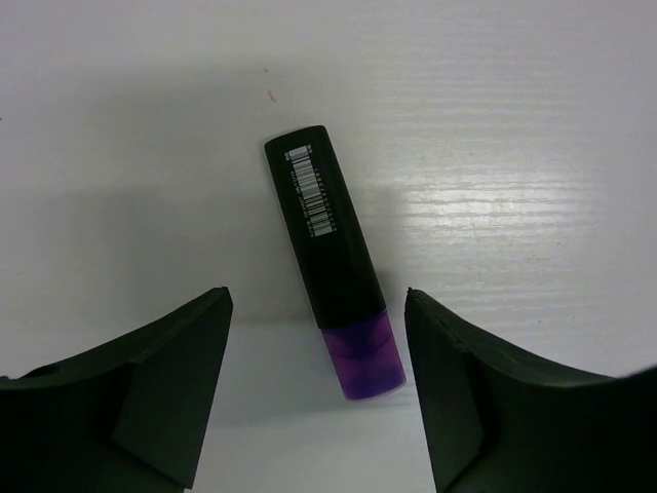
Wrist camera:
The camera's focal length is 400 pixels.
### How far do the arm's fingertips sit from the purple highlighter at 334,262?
Roughly 1.5 centimeters.

